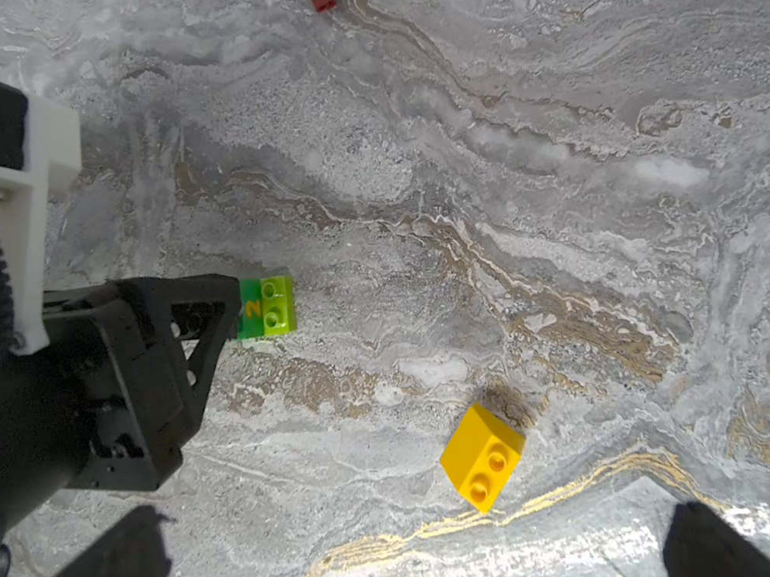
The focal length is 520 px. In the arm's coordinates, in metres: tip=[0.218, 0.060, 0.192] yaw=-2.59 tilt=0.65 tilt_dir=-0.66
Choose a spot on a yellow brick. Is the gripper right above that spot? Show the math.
Yellow brick: at (482, 454)
Going straight down, the gripper lands at: (519, 396)
Gap right in the image ≈ -0.015 m
Gap up in the image ≈ -0.022 m
Image right, in the arm's axes = (cos(yaw), sin(yaw)) = (cos(-2.59), sin(-2.59)) = (-0.852, -0.524)
Image up, in the arm's axes = (-sin(yaw), cos(yaw)) = (0.524, -0.852)
Move = gap right × image right + gap up × image up = -0.015 × (-0.852, -0.524) + (-0.022) × (0.524, -0.852) = (0.001, 0.027) m
Target = tip + move = (0.218, 0.060) + (0.001, 0.027) = (0.219, 0.087) m
Distance to move = √(0.001² + 0.027²) = 0.027 m
Lined up (within 0.02 m)? 0.027 ≥ 0.02, so no
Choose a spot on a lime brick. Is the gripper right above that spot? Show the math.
Lime brick: at (277, 303)
Going straight down, the gripper lands at: (519, 396)
Gap right in the image ≈ -0.138 m
Gap up in the image ≈ 0.045 m
Image right, in the arm's axes = (cos(yaw), sin(yaw)) = (cos(-2.59), sin(-2.59)) = (-0.852, -0.524)
Image up, in the arm's axes = (-sin(yaw), cos(yaw)) = (0.524, -0.852)
Move = gap right × image right + gap up × image up = -0.138 × (-0.852, -0.524) + 0.045 × (0.524, -0.852) = (0.141, 0.034) m
Target = tip + move = (0.218, 0.060) + (0.141, 0.034) = (0.359, 0.094) m
Distance to move = √(0.141² + 0.034²) = 0.145 m
Lined up (within 0.02 m)? 0.145 ≥ 0.02, so no
